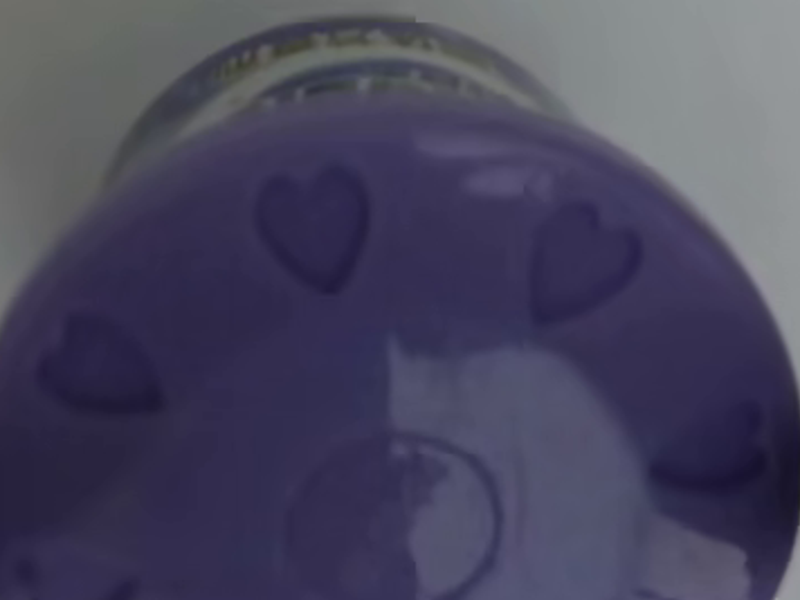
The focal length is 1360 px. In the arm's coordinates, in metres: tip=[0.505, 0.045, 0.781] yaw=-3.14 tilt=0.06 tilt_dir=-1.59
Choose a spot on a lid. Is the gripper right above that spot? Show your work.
Lid: pixel (387, 560)
Going straight down, the gripper lands at: (392, 471)
Gap right in the picture ≈ -0.001 m
Gap up in the picture ≈ -0.001 m
Picture right, in the arm's axes = (cos(yaw), sin(yaw)) = (cos(-3.14), sin(-3.14)) = (-1.000, -0.002)
Picture up, in the arm's axes = (-sin(yaw), cos(yaw)) = (0.002, -1.000)
Move = gap right * picture right + gap up * picture up = -0.001 * (-1.000, -0.002) + (-0.001) * (0.002, -1.000) = (0.001, 0.001) m
New position = tip + move = (0.505, 0.045) + (0.001, 0.001) = (0.506, 0.046) m
Distance to move = sqrt(0.001^2 + 0.001^2) = 0.001 m
Lined up (within 0.02 m)? 0.001 < 0.02, so yes
